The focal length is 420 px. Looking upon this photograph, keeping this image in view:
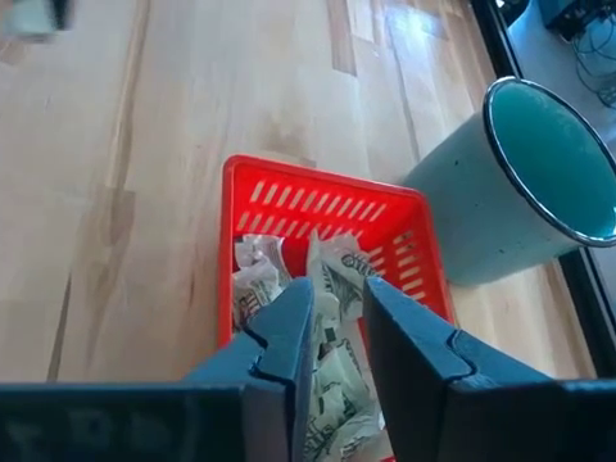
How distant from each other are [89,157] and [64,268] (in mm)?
62

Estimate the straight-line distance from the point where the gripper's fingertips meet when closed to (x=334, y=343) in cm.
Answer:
9.0

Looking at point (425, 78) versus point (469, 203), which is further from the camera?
point (425, 78)

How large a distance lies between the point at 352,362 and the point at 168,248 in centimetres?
10.8

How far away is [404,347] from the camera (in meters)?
0.078

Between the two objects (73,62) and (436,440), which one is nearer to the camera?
(436,440)

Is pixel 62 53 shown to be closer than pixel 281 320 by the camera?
No

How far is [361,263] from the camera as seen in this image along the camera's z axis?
8.90 inches

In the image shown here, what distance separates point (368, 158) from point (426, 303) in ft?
0.432

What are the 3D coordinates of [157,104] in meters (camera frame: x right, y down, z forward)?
(-0.090, -0.076, 0.249)

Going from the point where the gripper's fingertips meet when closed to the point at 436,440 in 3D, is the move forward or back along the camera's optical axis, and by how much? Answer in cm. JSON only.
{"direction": "back", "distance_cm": 4.2}

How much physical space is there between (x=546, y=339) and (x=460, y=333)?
281 mm

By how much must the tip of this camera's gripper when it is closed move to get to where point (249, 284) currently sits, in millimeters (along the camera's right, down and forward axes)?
(-37, 6, 77)

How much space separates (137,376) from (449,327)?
154 millimetres

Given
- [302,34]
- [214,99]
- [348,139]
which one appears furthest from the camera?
[302,34]

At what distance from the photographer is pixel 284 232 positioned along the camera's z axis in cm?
23.5

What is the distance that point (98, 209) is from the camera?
20.8 centimetres

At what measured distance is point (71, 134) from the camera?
21.9 centimetres

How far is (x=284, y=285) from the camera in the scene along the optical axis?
194mm

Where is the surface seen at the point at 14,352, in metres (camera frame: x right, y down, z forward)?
(-0.120, 0.050, 0.169)

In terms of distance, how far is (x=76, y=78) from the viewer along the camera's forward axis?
233 mm

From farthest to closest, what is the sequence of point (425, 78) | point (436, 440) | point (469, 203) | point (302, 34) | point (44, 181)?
point (425, 78) > point (302, 34) > point (469, 203) > point (44, 181) > point (436, 440)

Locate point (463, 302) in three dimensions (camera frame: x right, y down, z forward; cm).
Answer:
(10.7, 4.9, 28.7)

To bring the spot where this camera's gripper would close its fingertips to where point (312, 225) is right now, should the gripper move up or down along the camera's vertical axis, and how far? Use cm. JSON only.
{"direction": "up", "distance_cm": 2.1}

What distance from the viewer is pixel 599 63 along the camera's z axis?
9.802 feet

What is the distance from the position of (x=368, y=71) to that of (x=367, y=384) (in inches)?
10.35

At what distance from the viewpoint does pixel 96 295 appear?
191 millimetres
